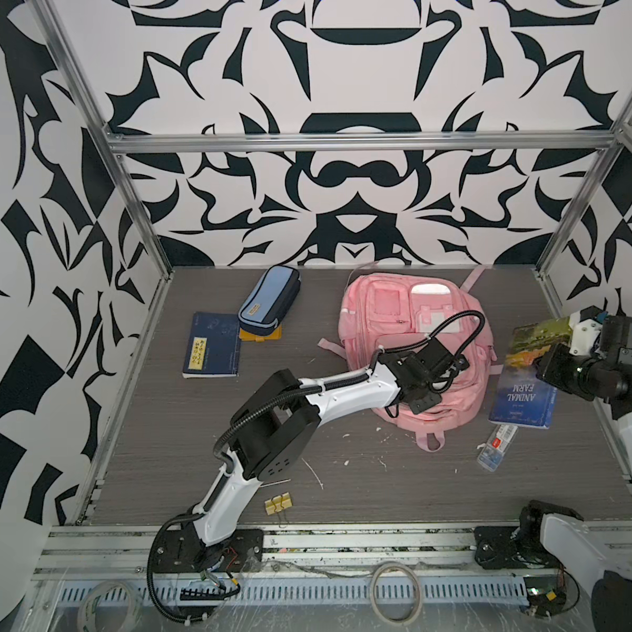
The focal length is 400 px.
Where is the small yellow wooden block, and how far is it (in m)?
(274, 505), 0.788 m
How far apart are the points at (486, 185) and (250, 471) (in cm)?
93.8
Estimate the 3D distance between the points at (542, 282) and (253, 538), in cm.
108.6
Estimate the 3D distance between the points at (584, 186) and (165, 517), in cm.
122.8
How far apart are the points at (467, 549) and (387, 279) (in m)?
0.66
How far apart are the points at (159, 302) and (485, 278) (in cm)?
100.8
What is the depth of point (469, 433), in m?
0.90
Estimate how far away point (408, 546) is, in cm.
77.0
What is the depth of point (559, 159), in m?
1.02
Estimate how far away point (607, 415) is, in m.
0.99
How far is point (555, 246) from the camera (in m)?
1.20
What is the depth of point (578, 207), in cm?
110.0
